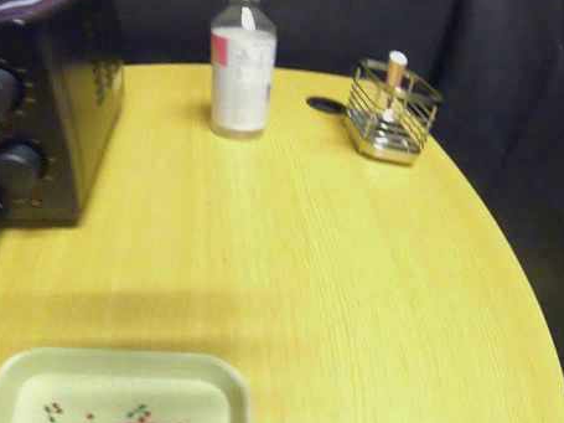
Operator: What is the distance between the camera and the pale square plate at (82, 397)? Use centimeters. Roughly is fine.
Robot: 19
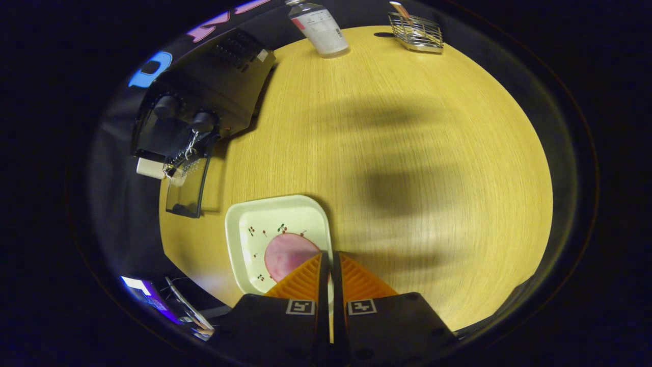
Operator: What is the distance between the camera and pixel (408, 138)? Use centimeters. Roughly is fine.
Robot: 14
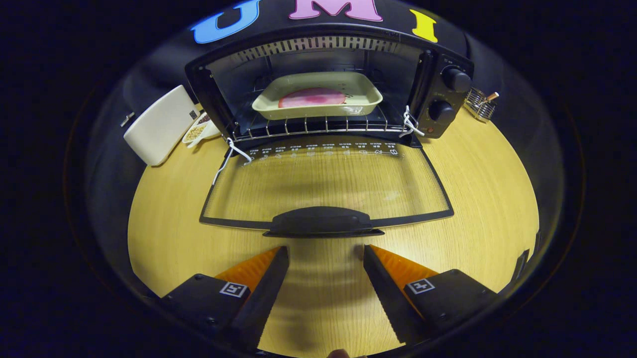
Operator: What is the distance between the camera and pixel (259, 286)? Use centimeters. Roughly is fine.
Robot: 8
